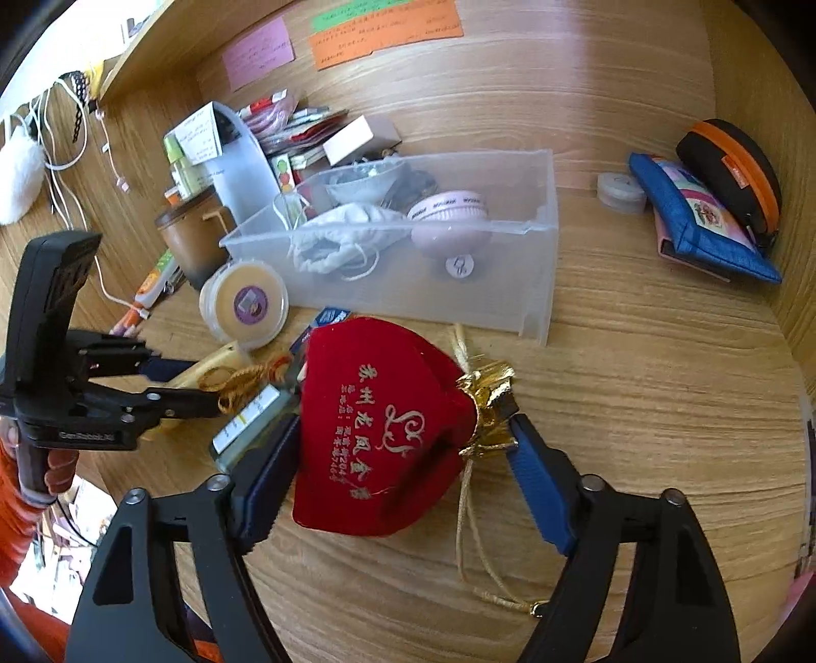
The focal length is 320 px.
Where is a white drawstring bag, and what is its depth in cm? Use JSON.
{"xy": [347, 235], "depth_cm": 17.4}
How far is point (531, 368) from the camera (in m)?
0.165
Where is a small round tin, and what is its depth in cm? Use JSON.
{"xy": [619, 191], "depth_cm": 25.6}
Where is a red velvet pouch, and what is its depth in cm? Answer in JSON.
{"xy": [383, 423], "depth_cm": 9.7}
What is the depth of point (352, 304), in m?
0.227
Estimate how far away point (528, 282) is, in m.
0.150
